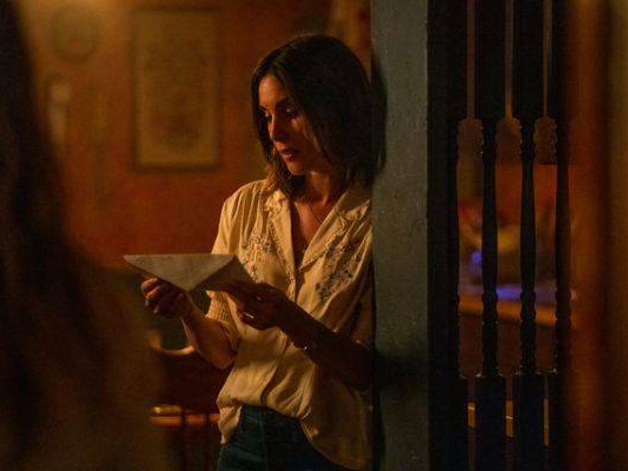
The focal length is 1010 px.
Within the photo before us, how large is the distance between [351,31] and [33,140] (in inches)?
71.5

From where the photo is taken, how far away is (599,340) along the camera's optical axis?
7.12 feet

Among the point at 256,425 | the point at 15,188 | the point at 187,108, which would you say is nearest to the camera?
the point at 15,188

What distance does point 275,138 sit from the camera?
6.73 feet

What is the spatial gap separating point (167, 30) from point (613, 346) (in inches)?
62.7

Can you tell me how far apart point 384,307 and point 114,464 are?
1.02 meters

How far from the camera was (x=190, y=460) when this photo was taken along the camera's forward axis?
3445 mm

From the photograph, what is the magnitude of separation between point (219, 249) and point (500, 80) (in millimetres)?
678

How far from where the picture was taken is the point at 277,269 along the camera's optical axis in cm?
207

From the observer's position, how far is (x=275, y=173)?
215 cm

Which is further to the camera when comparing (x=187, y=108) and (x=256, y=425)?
(x=187, y=108)

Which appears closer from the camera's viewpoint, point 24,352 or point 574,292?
point 24,352

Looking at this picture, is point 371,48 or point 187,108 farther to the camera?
point 187,108

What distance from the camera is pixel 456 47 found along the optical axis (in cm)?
197

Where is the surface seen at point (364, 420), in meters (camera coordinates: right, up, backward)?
(0.10, -0.38, -2.07)

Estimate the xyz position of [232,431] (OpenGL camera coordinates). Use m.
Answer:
(-0.17, -0.40, -2.05)

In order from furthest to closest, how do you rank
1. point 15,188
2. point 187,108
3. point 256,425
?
point 187,108 > point 256,425 > point 15,188

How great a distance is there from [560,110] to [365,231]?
18.7 inches

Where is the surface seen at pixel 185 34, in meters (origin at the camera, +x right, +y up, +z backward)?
(-0.38, 0.60, -3.02)

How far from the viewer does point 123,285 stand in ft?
3.76

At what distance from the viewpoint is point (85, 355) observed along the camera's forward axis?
3.50 feet

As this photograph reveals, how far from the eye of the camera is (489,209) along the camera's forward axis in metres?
2.03

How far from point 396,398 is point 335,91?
63 cm
